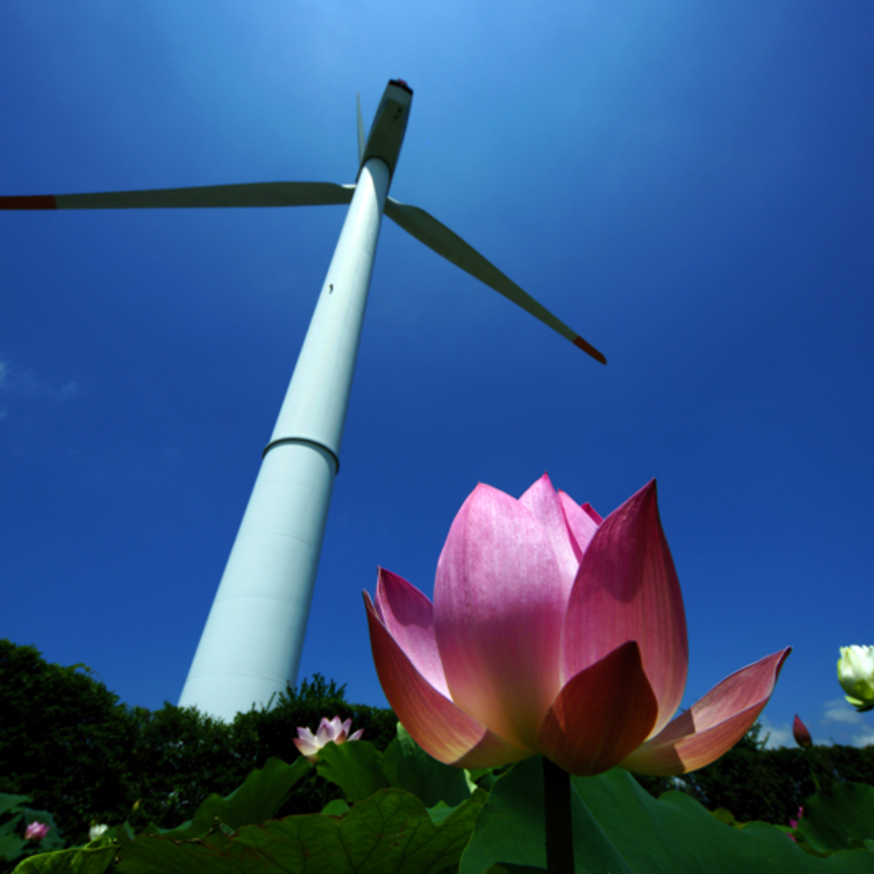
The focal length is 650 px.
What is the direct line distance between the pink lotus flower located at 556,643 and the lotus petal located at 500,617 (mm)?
29 mm
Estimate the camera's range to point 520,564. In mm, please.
299 mm
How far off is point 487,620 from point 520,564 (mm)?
29 mm
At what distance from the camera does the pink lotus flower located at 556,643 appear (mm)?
296 mm
